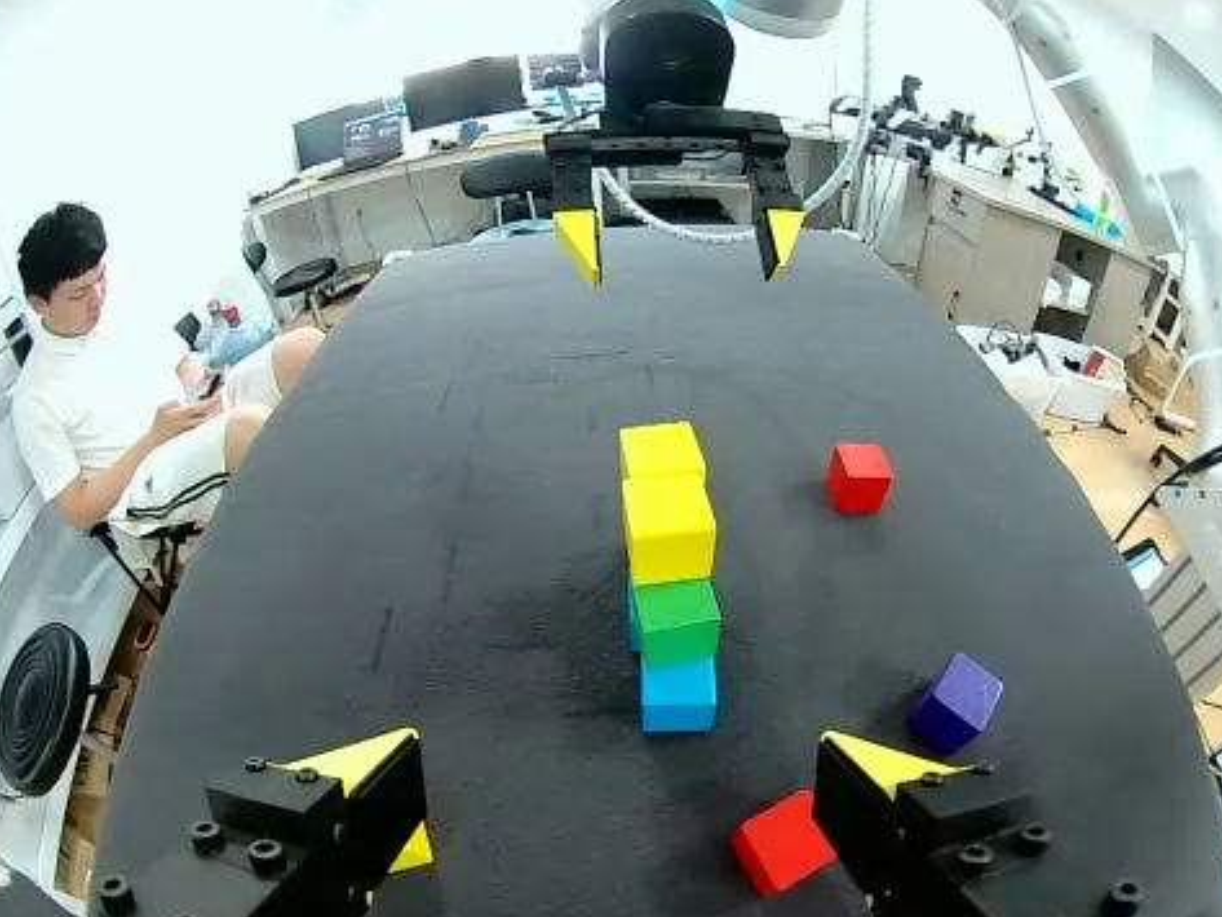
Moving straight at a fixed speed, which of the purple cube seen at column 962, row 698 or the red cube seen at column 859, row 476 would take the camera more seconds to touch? The red cube.
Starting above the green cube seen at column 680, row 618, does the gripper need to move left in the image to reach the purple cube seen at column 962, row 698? No.
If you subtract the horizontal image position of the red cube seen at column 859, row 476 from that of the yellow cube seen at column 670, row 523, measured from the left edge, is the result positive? No.
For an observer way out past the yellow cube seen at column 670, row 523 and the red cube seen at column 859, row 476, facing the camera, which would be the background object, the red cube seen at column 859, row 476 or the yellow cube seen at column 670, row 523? The yellow cube.
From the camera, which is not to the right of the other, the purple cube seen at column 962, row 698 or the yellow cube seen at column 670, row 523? The yellow cube.
